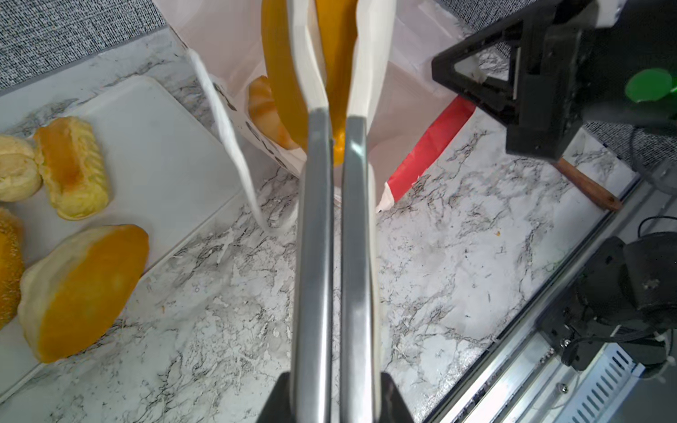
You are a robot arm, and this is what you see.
At what distance from the camera does the point at (491, 363) appear, in meters? 0.380 m
camera to the cut bun located at (84, 290) distance pls
(in meters) 0.292 m
Estimate, in the real 3D scene, the distance from the cut bun located at (84, 290) to the point at (274, 411). (in meters) 0.332 m
Along the camera's depth axis, how much farther is the point at (532, 232) than the point at (359, 302), in meters? 0.394 m
By how much does the camera's distance to the point at (406, 207) exceed its distance to the point at (91, 389), in meters? 0.128 m
Determine whether the point at (198, 400) is positioned farther from the camera than the point at (274, 411). True or false? true
Now find how far the point at (406, 207) is from the point at (532, 232). (in meters) 0.192 m
